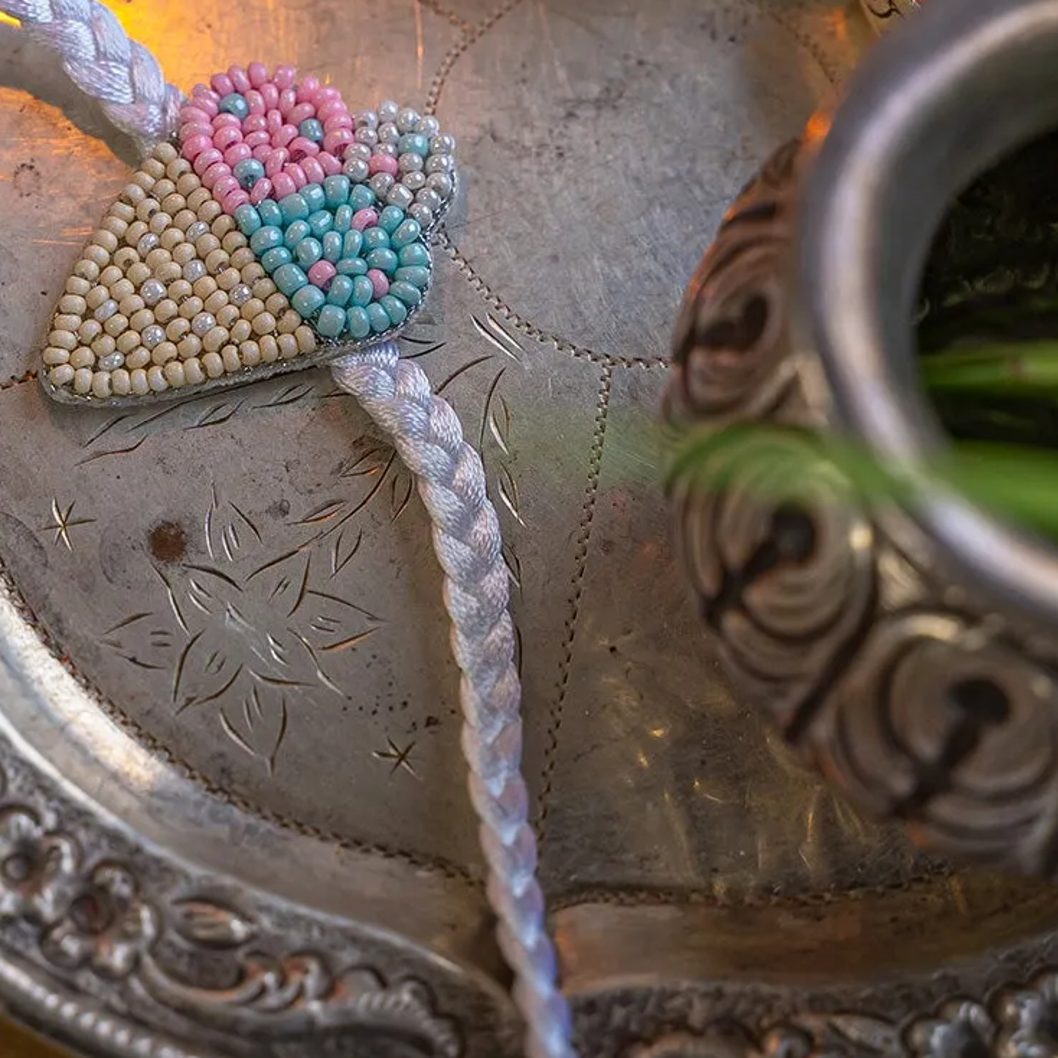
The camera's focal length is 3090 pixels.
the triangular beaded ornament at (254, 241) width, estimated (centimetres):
2.6
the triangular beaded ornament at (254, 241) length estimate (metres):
0.043
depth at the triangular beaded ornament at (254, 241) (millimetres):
287
